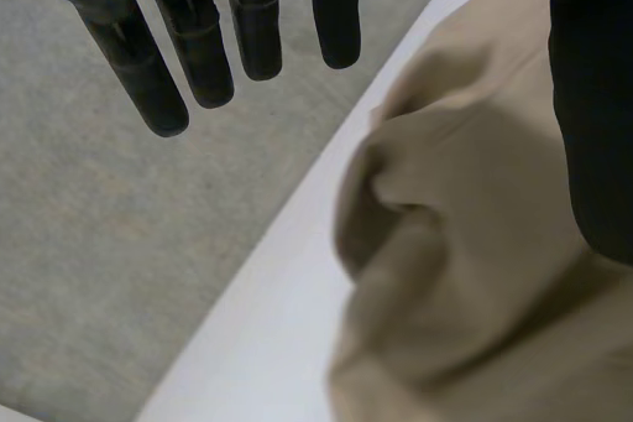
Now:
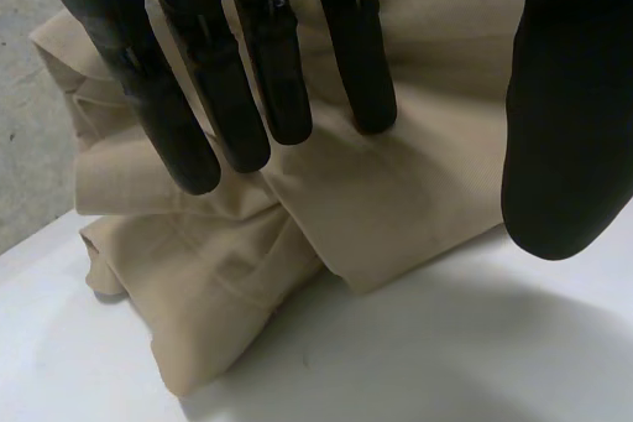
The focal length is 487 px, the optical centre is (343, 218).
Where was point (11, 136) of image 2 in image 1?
[208, 186]
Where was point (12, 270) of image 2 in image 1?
[257, 290]
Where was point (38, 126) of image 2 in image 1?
[224, 171]
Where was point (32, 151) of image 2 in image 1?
[226, 192]
